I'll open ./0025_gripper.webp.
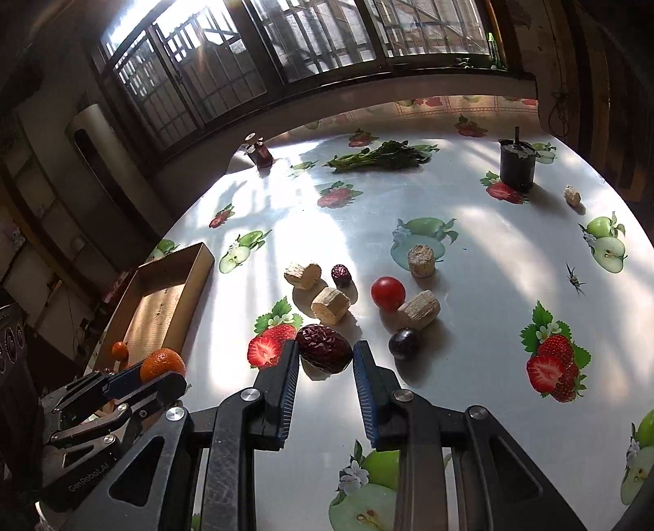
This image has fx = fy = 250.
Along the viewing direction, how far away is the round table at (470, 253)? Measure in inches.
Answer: About 9.1 in from the camera.
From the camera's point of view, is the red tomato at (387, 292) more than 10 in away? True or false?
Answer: False.
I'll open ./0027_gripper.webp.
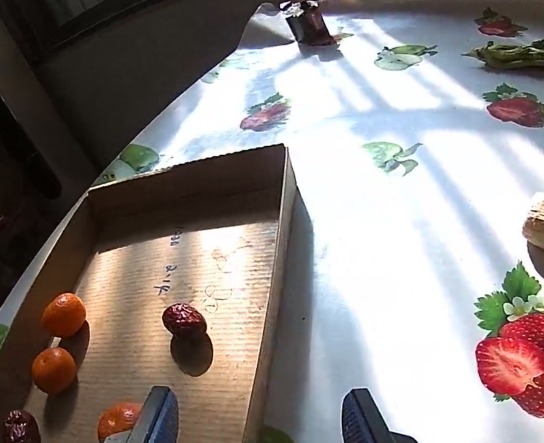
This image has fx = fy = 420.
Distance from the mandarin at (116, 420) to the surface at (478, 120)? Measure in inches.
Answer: It's about 14.2 in.
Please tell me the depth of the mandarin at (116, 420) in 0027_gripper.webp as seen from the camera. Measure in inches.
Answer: Close to 7.5 in.
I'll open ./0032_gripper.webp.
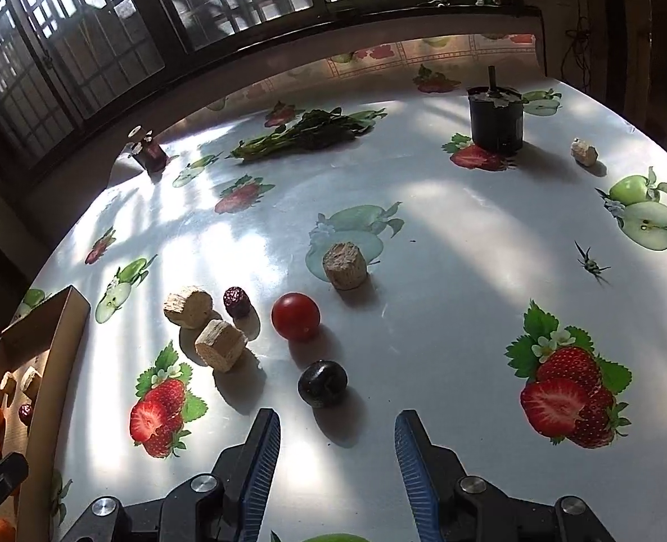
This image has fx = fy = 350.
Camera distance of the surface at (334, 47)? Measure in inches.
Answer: 40.8 in from the camera.
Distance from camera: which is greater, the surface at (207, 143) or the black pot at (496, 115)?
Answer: The surface at (207, 143) lies farther out.
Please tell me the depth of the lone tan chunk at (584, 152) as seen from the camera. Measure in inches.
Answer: That's 10.3 in.
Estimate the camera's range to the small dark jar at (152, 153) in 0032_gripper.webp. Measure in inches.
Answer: Depth: 24.1 in.
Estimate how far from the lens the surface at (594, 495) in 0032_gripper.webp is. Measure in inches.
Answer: Approximately 4.0 in.
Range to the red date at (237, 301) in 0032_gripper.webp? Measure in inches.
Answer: 9.4 in, roughly.
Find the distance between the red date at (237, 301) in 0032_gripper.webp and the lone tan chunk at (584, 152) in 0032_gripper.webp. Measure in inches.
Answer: 13.7 in
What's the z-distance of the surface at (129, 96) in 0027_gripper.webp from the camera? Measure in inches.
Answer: The camera is 69.7 in from the surface at (129, 96) in 0027_gripper.webp.
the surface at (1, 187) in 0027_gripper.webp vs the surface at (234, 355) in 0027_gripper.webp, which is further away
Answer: That would be the surface at (1, 187) in 0027_gripper.webp.
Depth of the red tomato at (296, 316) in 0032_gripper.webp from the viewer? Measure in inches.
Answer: Roughly 8.1 in from the viewpoint.
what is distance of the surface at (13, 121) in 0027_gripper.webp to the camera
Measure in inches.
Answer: Estimated at 61.5 in.
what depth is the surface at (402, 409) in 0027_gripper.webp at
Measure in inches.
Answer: Estimated at 7.1 in.
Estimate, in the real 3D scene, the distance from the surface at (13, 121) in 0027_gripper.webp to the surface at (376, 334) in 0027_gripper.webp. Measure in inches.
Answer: Around 73.5 in.
